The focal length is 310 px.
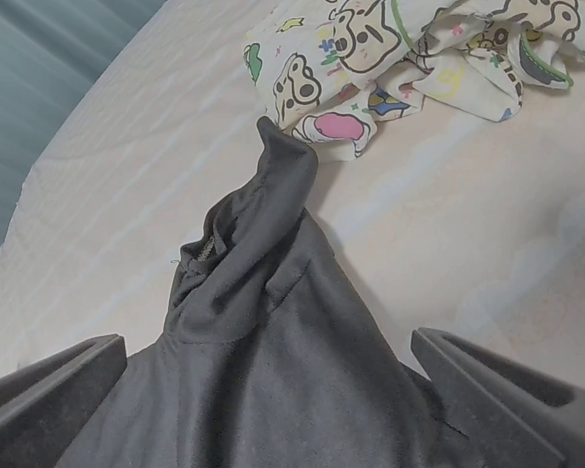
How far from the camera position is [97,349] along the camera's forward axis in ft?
0.254

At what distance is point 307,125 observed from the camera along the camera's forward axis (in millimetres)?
179

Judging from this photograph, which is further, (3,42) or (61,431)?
(3,42)

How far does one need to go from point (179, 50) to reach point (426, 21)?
0.480 meters

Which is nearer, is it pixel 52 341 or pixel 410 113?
pixel 410 113

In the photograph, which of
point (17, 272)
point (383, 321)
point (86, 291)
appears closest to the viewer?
point (383, 321)

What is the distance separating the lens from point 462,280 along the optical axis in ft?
0.445

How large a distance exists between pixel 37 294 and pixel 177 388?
43.3 centimetres

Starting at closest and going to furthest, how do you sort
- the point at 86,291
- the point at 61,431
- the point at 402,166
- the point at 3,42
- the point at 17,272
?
the point at 61,431, the point at 402,166, the point at 86,291, the point at 17,272, the point at 3,42

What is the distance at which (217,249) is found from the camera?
206 millimetres

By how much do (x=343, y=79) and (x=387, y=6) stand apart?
4.6 centimetres

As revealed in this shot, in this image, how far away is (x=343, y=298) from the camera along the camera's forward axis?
145mm

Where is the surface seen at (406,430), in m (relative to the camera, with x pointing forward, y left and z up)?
(0.112, -0.044, -0.076)

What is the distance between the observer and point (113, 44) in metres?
1.070

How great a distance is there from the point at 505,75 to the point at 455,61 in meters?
0.027

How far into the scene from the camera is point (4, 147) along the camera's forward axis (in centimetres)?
120.6

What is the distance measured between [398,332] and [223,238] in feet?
0.408

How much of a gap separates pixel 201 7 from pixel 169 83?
0.773 feet

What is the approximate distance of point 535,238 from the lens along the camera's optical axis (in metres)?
0.122

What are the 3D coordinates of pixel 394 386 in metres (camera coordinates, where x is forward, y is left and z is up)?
(0.119, -0.041, -0.061)

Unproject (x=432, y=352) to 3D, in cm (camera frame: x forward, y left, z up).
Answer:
(8.8, -4.1, -3.5)

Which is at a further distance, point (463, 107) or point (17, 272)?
point (17, 272)

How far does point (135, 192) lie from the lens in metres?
0.343
